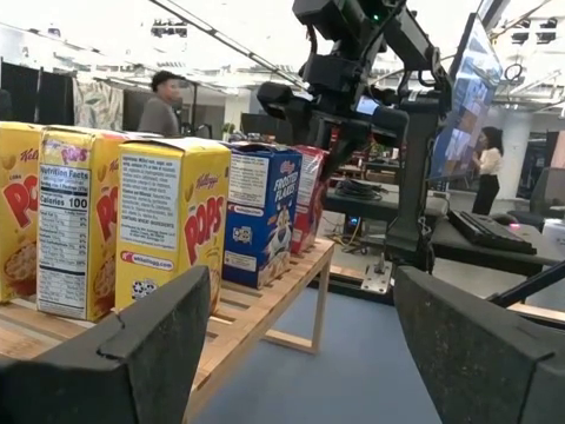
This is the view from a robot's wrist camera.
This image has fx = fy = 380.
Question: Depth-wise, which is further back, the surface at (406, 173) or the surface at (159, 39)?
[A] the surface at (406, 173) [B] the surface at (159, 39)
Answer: [B]

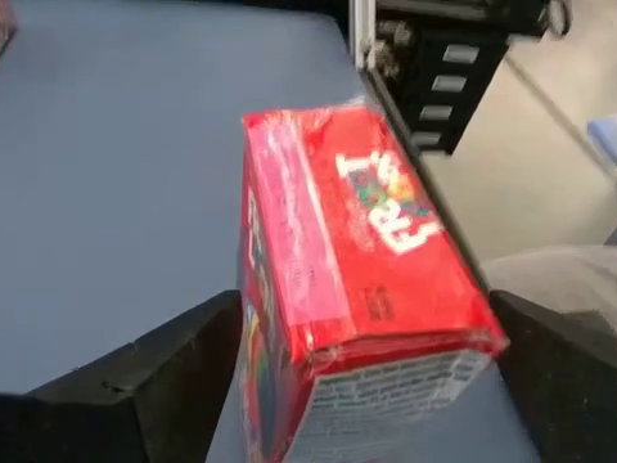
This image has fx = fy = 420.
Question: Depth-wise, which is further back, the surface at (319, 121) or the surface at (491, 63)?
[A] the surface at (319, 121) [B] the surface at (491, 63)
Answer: [B]

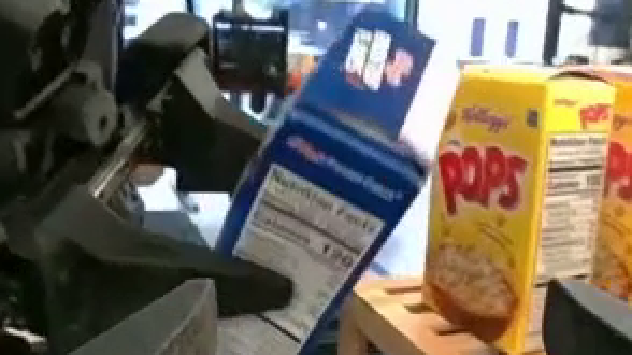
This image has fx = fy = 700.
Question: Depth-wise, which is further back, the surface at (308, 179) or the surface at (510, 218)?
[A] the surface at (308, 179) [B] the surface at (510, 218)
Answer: [B]

